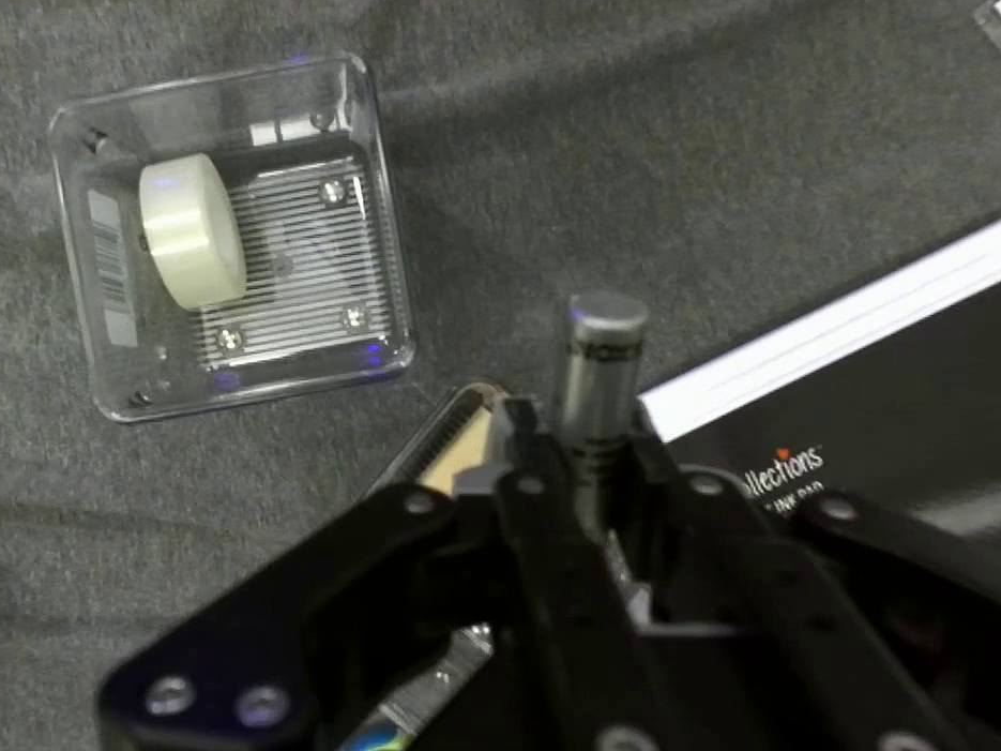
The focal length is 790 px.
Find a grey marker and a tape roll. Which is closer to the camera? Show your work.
Grey marker: at (605, 315), depth ~ 14.3 cm
Tape roll: at (186, 206), depth ~ 26.9 cm
Comparison: 14.3 < 26.9
Closer to the camera: grey marker
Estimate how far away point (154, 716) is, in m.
0.080
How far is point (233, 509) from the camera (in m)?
0.320
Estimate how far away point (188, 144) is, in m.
0.304
